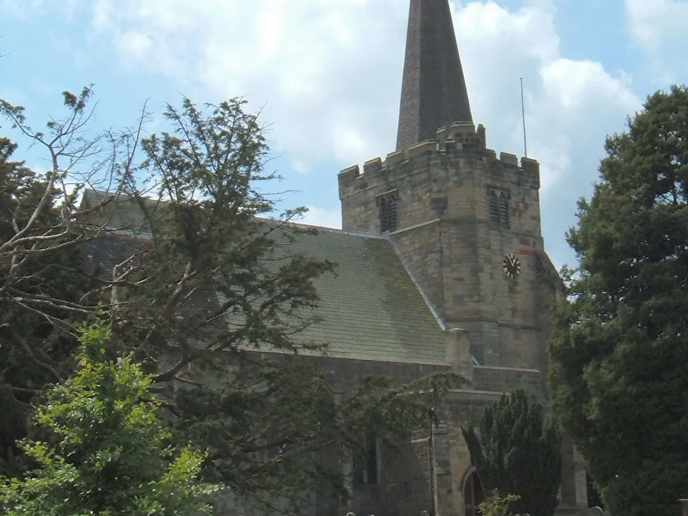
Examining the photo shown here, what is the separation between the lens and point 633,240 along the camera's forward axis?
1981 cm

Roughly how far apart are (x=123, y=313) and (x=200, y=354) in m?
1.67

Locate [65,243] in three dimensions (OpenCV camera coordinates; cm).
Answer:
(-469, -25, 1810)

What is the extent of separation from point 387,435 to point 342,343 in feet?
9.53

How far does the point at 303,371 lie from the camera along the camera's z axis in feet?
63.8

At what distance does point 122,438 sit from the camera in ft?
33.4

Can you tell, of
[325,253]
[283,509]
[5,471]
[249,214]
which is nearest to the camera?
[5,471]

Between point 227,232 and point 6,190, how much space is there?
15.0 ft

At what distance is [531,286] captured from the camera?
37.3 m

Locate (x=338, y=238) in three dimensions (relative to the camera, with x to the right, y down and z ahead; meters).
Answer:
(-0.20, -0.66, 36.39)

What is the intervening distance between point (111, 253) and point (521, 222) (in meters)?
15.1

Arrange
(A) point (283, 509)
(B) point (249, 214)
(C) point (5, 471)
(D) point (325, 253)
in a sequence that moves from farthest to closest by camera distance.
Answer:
(D) point (325, 253)
(A) point (283, 509)
(B) point (249, 214)
(C) point (5, 471)

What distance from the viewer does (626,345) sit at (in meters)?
19.1

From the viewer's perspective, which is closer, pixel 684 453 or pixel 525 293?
pixel 684 453

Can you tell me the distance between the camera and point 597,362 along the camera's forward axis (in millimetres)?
19873

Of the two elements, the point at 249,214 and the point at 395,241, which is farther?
the point at 395,241

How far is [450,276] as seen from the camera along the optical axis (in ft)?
117

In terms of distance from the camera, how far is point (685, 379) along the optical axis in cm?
1882

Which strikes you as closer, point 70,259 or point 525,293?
point 70,259

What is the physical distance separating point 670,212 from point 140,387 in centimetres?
1213

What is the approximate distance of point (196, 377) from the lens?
824 inches

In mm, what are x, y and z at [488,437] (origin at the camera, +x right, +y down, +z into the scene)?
(3683, 4570, 28164)

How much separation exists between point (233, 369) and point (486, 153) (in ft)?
45.2
